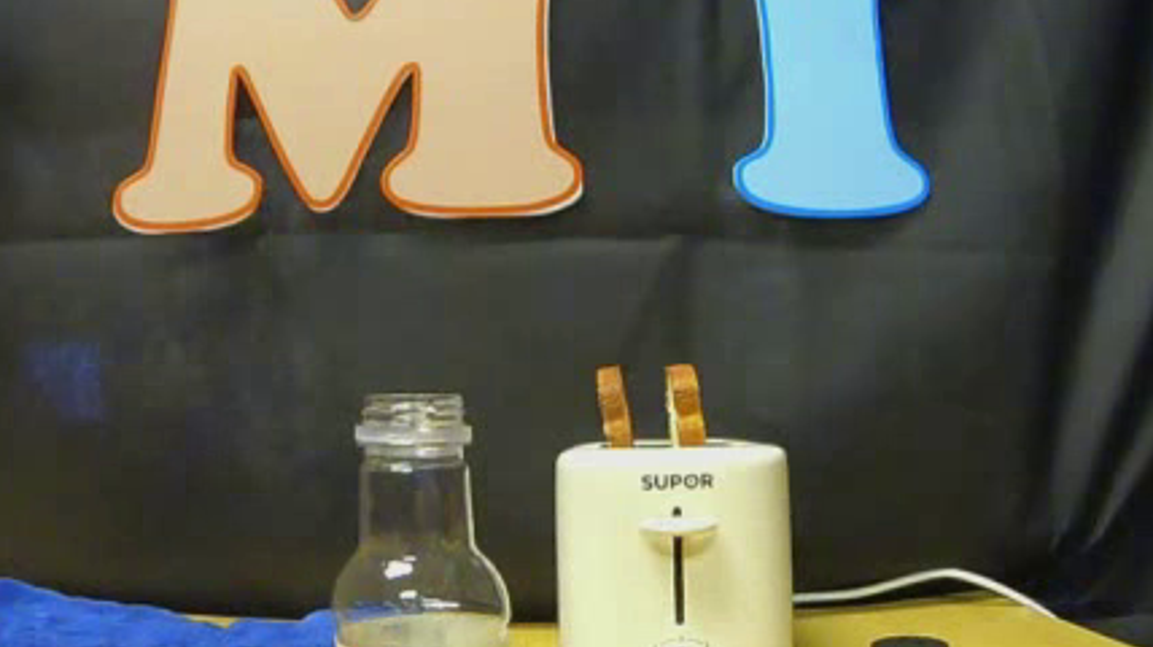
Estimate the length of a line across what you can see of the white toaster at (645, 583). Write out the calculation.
Actual size ≈ 12.4 cm
Edge pixels: (559, 585), (791, 580)
Size in pixels = sqrt((791 - 559)^2 + (585 - 580)^2) = 232 px
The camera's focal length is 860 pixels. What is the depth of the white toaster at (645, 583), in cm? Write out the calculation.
Depth = focal length * actual size / size in pixels = 860 * 12.4 / 232 = 46.0 cm
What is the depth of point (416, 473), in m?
0.28
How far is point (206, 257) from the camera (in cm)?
61.3
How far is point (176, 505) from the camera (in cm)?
64.1
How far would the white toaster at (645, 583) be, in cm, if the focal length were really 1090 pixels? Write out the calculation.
Depth = focal length * actual size / size in pixels = 1090 * 12.4 / 232 = 58.3 cm
